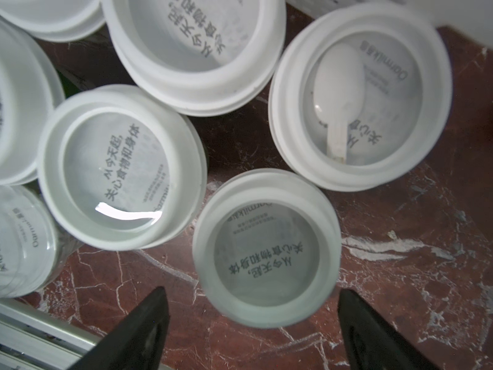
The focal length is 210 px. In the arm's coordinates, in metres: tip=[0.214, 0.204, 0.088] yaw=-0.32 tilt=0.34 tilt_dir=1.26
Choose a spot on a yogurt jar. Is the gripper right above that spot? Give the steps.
Yogurt jar: at (268, 235)
Spot straight below the gripper: (253, 293)
Gap right in the image ≈ 0.007 m
Gap up in the image ≈ 0.024 m
Image right, in the arm's axes = (cos(yaw), sin(yaw)) = (cos(-0.32), sin(-0.32)) = (0.949, -0.315)
Image up, in the arm's axes = (-sin(yaw), cos(yaw)) = (0.315, 0.949)
Move = gap right · image right + gap up · image up = 0.007 · (0.949, -0.315) + 0.024 · (0.315, 0.949) = (0.014, 0.021) m
Goal = tip + move = (0.214, 0.204) + (0.014, 0.021) = (0.228, 0.225) m
Length of the move = √(0.014² + 0.021²) = 0.025 m
Lined up (within 0.02 m)? 0.025 ≥ 0.02, so no
